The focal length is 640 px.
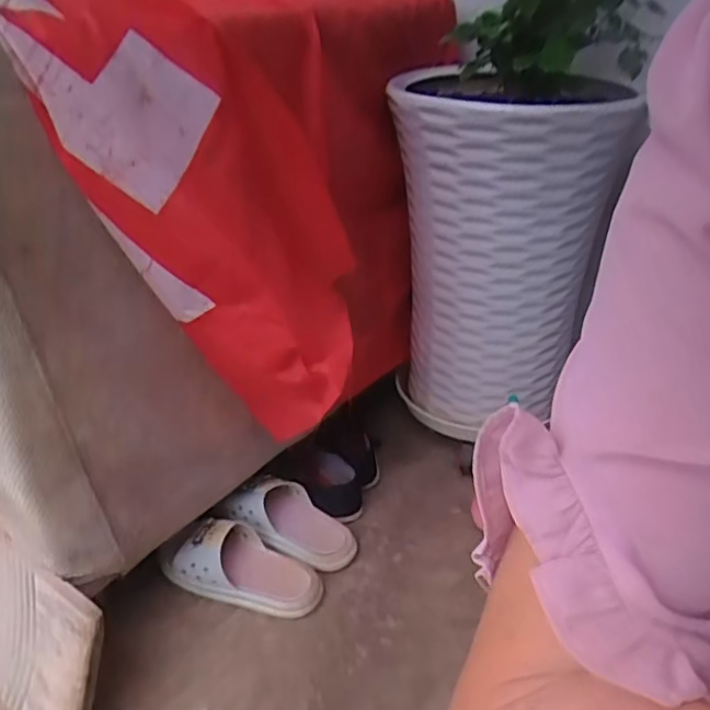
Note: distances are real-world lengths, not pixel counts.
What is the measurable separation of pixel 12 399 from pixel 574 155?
0.690 m

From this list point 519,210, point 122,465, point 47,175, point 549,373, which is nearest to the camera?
point 47,175

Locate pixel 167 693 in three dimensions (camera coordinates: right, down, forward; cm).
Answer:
(-22.2, 39.9, 76.2)

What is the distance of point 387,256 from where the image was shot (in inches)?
37.81

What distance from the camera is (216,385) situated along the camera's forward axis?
0.804 metres

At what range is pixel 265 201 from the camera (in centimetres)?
73.7

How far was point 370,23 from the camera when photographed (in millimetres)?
789

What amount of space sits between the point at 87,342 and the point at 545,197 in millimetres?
580

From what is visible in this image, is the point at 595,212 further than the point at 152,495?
Yes

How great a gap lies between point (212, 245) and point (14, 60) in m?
0.216

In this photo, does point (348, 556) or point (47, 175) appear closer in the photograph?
point (47, 175)

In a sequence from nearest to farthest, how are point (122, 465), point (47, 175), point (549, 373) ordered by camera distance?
point (47, 175) < point (122, 465) < point (549, 373)

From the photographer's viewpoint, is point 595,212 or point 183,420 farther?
point 595,212

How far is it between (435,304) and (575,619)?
2.708 ft

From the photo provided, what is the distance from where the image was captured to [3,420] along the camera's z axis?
0.616 m

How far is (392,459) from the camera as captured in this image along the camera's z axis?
46.71 inches

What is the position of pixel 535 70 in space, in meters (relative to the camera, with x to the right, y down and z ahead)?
(0.226, -0.357, 0.807)

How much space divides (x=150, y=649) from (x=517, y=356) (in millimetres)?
655

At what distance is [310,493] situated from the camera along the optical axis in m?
1.014

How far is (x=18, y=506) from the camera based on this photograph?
67.1 centimetres

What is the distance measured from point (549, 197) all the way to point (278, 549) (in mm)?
615

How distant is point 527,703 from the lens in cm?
19.9

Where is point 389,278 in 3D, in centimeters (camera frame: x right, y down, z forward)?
(5.4, -11.9, 100.4)
